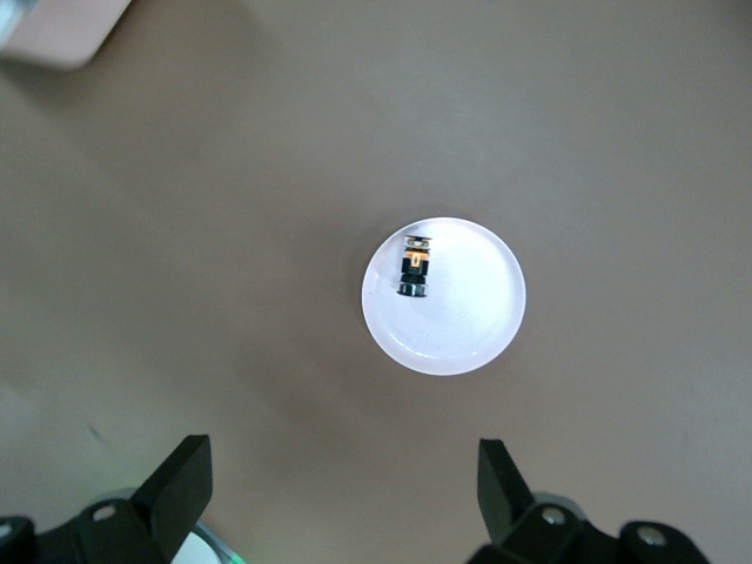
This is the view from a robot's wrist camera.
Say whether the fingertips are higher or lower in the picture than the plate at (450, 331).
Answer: lower
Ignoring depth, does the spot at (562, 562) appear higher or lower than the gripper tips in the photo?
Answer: lower
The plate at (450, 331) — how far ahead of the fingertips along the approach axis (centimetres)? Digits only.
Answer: 37.3
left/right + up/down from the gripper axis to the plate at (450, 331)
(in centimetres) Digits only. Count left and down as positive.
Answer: (-9.9, 4.1)
